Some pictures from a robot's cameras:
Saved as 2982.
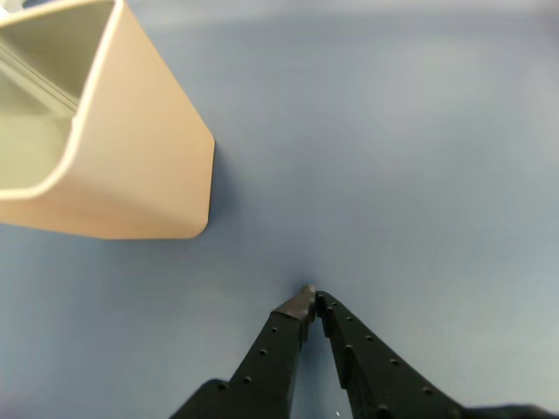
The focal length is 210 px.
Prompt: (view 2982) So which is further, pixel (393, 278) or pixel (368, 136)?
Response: Pixel (368, 136)

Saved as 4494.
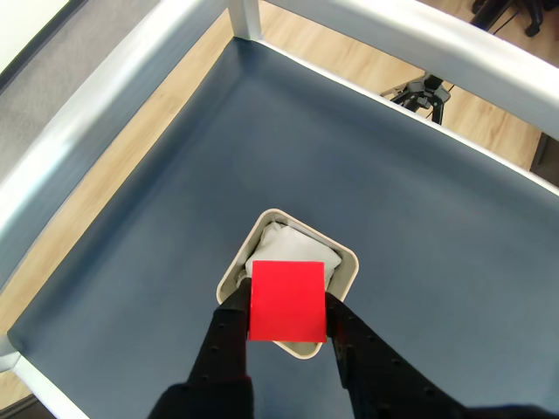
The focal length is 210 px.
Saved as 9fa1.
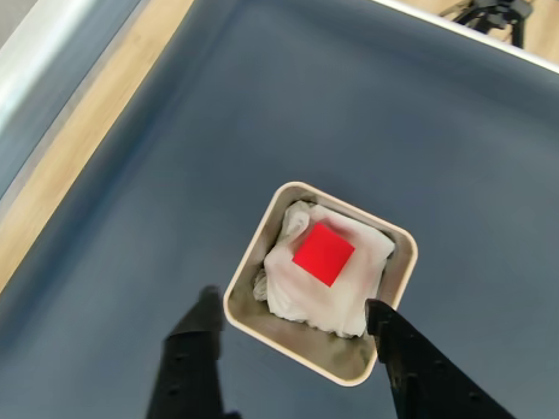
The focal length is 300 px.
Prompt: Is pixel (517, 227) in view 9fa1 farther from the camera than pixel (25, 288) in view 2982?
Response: Yes

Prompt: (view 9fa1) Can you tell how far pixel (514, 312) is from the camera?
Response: 21.0 cm

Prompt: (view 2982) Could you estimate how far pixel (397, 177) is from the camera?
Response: 14.1 cm

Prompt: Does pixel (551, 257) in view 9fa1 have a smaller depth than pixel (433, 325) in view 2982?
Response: No

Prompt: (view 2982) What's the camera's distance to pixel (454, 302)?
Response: 12.2 cm

